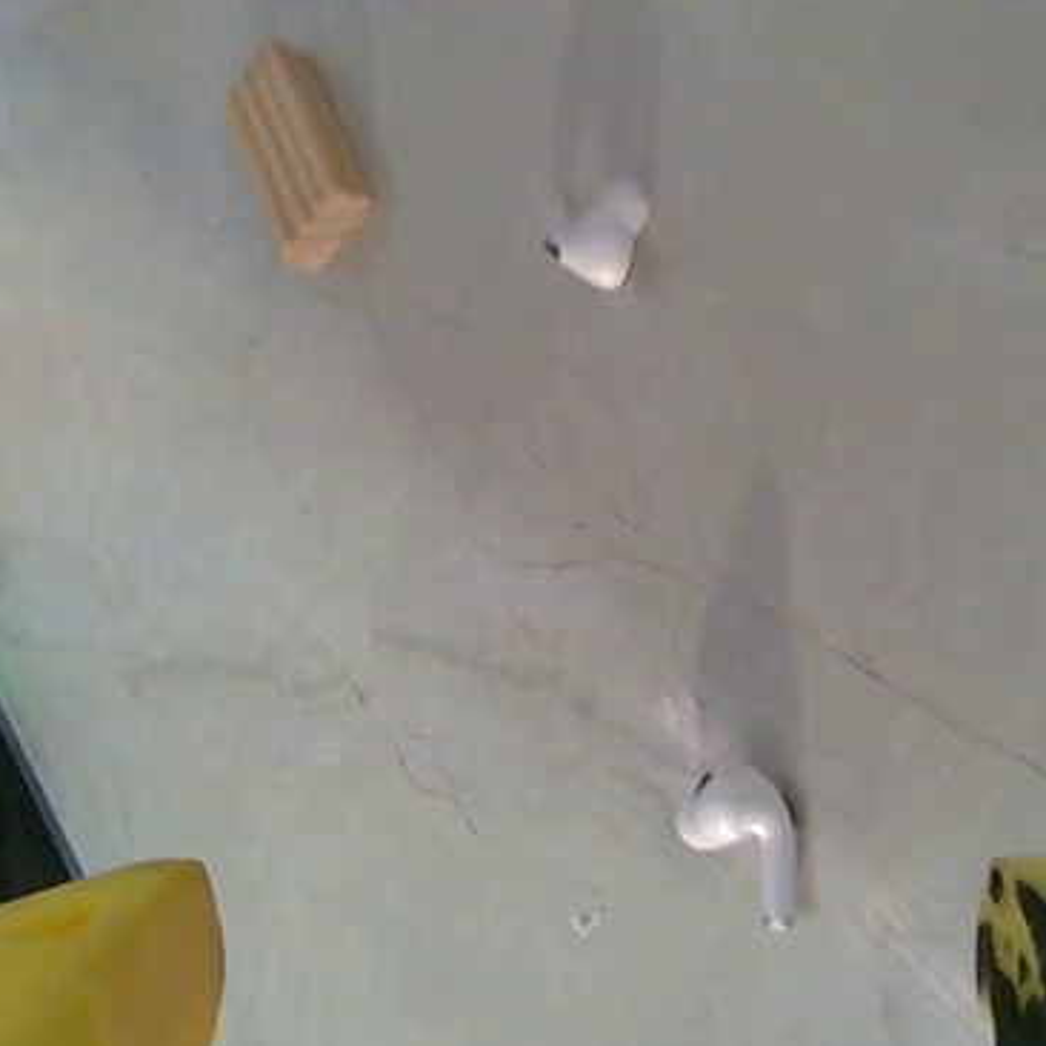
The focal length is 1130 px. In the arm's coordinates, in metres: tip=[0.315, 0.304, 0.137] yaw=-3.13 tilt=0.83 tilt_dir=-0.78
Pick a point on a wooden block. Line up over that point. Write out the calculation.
Wooden block: pixel (298, 155)
Spot straight below the gripper: (1036, 750)
Gap right in the image ≈ -0.183 m
Gap up in the image ≈ 0.147 m
Image right, in the arm's axes = (cos(yaw), sin(yaw)) = (cos(-3.13), sin(-3.13)) = (-1.000, -0.012)
Image up, in the arm's axes = (-sin(yaw), cos(yaw)) = (0.012, -1.000)
Move = gap right × image right + gap up × image up = -0.183 × (-1.000, -0.012) + 0.147 × (0.012, -1.000) = (0.185, -0.145) m
New position = tip + move = (0.315, 0.304) + (0.185, -0.145) = (0.500, 0.159) m
Length of the move = √(0.185² + (-0.145)²) = 0.235 m
Lined up before the move (within 0.02 m)? 0.235 ≥ 0.02, so no
